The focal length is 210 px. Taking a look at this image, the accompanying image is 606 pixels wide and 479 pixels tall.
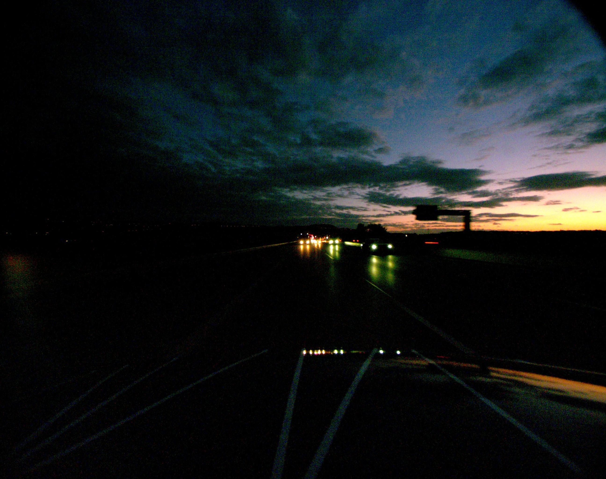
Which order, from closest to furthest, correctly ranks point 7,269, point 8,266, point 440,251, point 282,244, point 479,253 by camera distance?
point 479,253
point 440,251
point 7,269
point 8,266
point 282,244

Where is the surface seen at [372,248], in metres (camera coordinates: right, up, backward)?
(7.29, -0.70, -22.59)

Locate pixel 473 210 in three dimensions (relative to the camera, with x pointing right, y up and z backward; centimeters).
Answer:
(3261, 610, -4095)

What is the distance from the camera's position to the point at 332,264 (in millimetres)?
13349

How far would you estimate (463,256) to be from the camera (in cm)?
1363

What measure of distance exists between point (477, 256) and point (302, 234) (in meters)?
53.5

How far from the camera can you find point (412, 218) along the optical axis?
41.3 metres

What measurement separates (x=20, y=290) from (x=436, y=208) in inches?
1903

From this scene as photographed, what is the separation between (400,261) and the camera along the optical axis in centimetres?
1418

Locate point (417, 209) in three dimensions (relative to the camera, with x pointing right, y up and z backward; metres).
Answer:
(21.69, 6.11, -40.72)

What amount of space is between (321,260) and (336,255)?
4.99 m

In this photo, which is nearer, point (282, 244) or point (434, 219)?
point (434, 219)

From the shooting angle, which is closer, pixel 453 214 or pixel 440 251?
pixel 440 251

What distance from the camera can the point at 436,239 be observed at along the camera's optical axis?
38.1 m

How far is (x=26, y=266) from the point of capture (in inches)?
731

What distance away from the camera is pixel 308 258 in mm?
18078

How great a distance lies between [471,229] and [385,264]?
39101 millimetres

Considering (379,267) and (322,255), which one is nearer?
(379,267)

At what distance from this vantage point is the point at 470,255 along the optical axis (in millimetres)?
13067

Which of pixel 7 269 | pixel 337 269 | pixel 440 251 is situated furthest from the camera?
pixel 7 269

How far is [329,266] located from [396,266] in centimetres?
384

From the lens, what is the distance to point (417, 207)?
4070 cm

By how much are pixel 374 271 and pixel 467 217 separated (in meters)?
42.4
